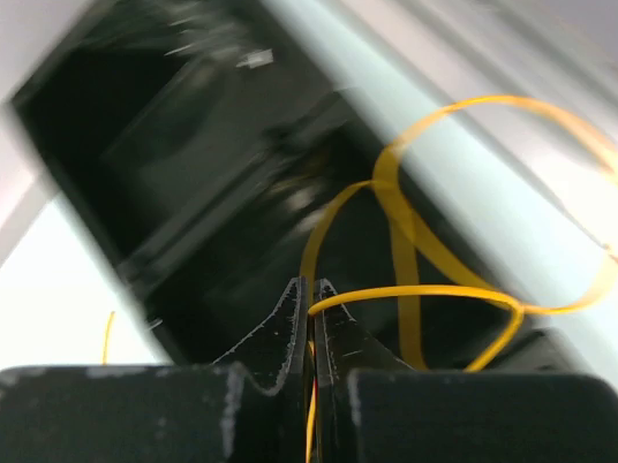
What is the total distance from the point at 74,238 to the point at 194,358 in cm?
14.3

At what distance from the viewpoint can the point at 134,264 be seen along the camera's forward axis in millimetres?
217

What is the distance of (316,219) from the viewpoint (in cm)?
26.5

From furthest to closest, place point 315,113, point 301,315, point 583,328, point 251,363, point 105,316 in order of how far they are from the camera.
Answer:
point 105,316 > point 583,328 > point 315,113 > point 301,315 > point 251,363

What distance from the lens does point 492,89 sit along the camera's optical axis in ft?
0.849

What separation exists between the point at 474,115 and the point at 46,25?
0.257 meters

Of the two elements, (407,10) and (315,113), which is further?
(407,10)

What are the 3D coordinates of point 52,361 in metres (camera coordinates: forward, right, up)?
(0.331, -0.189, -0.096)

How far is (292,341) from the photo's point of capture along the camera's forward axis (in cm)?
9.3

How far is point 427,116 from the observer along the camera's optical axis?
0.853ft

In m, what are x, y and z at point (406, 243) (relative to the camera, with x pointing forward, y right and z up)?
(0.249, 0.054, -0.007)

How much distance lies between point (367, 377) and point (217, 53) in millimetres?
201

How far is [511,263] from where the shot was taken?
9.62 inches

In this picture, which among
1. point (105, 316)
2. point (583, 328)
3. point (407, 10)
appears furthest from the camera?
point (105, 316)

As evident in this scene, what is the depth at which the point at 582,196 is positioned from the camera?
0.243 meters

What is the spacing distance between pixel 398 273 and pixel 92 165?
0.209m

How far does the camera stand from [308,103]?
0.624 ft

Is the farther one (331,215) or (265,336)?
(331,215)

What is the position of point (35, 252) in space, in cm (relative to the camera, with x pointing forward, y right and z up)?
(33.6, -20.4, -1.6)

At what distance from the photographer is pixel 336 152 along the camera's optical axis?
21.6 centimetres

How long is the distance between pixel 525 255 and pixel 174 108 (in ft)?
0.757

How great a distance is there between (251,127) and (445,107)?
0.116 m

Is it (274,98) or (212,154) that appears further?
(212,154)
